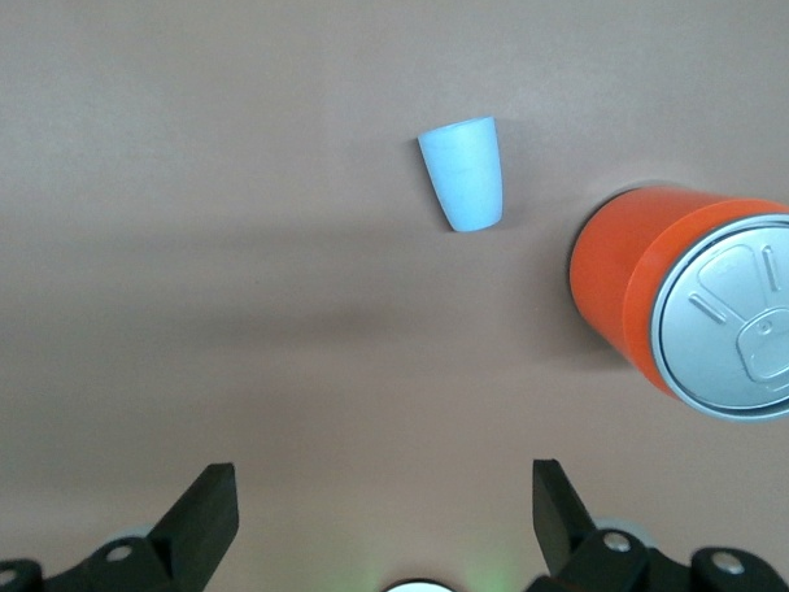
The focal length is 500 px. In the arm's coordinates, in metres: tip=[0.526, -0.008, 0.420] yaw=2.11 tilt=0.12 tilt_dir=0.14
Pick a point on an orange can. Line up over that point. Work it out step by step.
Orange can: pixel (705, 286)
Where the gripper would land: (423, 253)
Error right in the image: about 0.216 m
Error up in the image: about 0.008 m, after correcting for the viewing angle (in raw pixels, the point is below the landing spot)
Image right, in the arm's axes = (cos(yaw), sin(yaw)) = (cos(2.11), sin(2.11)) = (-0.513, 0.858)
Image up, in the arm's axes = (-sin(yaw), cos(yaw)) = (-0.858, -0.513)
Move = error right * image right + error up * image up = 0.216 * (-0.513, 0.858) + 0.008 * (-0.858, -0.513) = (-0.118, 0.181) m
New position = tip + move = (0.526, -0.008) + (-0.118, 0.181) = (0.408, 0.173) m
Length of the move = sqrt((-0.118)^2 + 0.181^2) = 0.216 m
Lined up already (within 0.02 m)? 0.216 >= 0.02, so no
